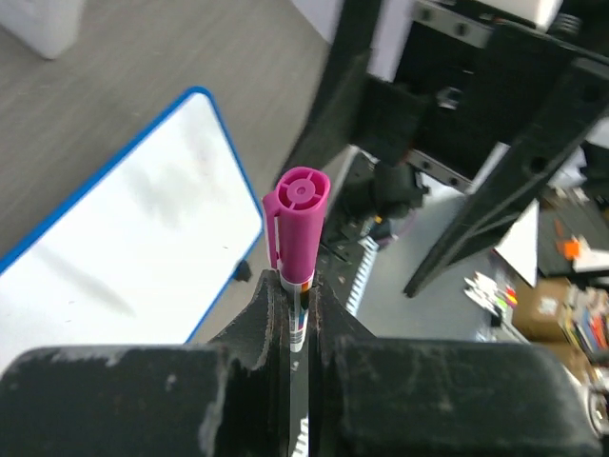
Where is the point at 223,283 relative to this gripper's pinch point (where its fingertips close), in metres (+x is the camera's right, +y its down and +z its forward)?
(-0.093, 0.044, 0.290)

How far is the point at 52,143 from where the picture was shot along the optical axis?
38.6 centimetres

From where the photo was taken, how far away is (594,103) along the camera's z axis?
147 mm

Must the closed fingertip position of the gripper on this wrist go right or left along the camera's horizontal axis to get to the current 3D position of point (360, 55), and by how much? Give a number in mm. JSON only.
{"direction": "right", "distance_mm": 32}

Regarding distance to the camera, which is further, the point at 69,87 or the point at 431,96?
the point at 69,87

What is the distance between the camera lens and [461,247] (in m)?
0.193

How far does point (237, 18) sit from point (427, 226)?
510 millimetres

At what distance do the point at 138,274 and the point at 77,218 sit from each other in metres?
0.079

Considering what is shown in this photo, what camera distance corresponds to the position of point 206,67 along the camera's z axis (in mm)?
516

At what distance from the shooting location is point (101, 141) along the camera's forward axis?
415 millimetres

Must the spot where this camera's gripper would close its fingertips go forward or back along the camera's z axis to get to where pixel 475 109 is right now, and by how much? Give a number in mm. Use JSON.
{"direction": "forward", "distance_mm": 43}

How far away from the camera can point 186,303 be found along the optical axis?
1.287 ft

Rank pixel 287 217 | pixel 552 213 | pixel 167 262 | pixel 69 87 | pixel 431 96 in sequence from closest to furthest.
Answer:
pixel 287 217 < pixel 431 96 < pixel 167 262 < pixel 69 87 < pixel 552 213

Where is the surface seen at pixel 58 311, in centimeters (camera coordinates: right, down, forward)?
(-18.0, 5.9, 26.9)

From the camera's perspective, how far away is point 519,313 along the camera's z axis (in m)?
2.216

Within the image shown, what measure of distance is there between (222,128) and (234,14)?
11.65 inches

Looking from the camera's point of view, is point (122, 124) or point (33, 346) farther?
point (122, 124)

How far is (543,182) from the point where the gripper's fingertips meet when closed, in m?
0.123

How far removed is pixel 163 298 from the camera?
1.181 ft

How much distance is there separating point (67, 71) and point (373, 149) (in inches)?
14.50

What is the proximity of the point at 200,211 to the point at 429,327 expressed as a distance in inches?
20.12

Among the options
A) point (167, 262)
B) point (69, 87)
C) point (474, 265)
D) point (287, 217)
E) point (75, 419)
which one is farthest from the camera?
point (474, 265)

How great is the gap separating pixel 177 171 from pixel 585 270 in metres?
3.332

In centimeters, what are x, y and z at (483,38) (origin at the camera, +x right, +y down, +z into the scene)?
(8.6, -9.2, 17.8)

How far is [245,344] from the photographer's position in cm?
7.4

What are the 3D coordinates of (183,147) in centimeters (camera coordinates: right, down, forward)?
(-11.0, -7.5, 33.6)

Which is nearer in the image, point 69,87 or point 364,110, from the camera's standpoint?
point 364,110
